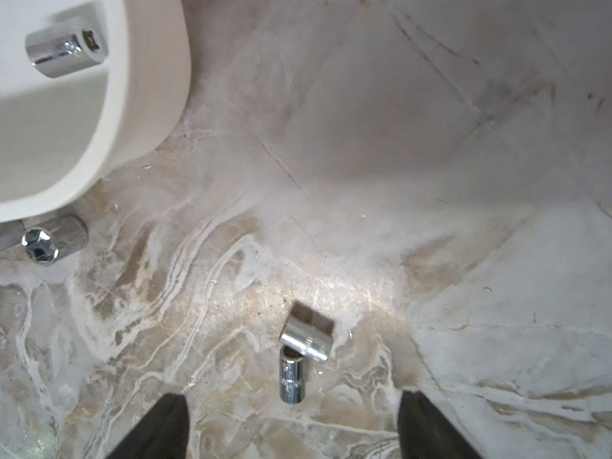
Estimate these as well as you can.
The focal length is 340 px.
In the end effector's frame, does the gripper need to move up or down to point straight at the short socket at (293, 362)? down
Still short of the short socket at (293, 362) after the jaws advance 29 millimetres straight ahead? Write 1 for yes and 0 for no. 1
